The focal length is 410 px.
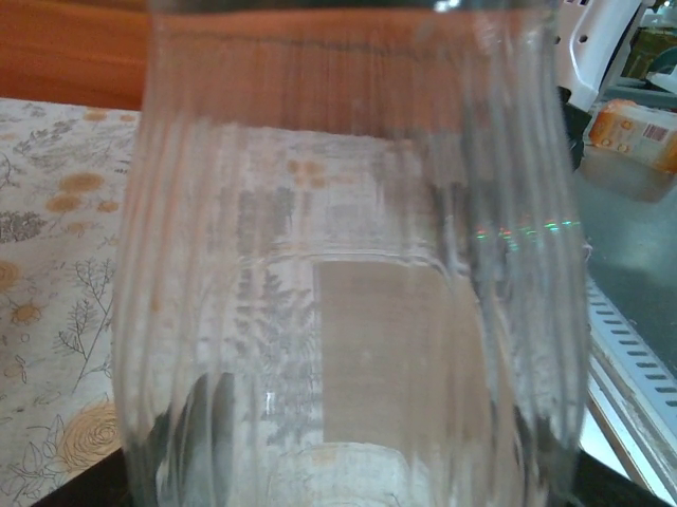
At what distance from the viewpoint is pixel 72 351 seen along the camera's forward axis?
263 mm

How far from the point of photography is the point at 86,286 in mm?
307

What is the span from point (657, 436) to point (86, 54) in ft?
2.444

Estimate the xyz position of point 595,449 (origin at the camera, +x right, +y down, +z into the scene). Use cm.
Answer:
(16.1, 12.4, 25.8)

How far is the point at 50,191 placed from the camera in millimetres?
397

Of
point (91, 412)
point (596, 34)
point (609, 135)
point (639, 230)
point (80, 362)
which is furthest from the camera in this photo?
point (609, 135)

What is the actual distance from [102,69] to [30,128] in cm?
14.3

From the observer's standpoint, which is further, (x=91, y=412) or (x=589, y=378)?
(x=589, y=378)

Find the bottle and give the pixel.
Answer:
(349, 264)

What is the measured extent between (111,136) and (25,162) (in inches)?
3.96

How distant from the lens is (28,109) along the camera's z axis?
53.2 cm

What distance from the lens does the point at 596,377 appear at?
0.303 metres

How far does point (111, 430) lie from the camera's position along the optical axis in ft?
0.747

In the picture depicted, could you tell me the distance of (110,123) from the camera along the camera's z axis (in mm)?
536

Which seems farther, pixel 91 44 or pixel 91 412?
pixel 91 44

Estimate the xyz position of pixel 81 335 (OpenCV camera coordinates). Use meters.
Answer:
(-0.172, 0.055, 0.273)

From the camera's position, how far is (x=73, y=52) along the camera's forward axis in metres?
0.561

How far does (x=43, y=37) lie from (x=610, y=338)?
0.749 m
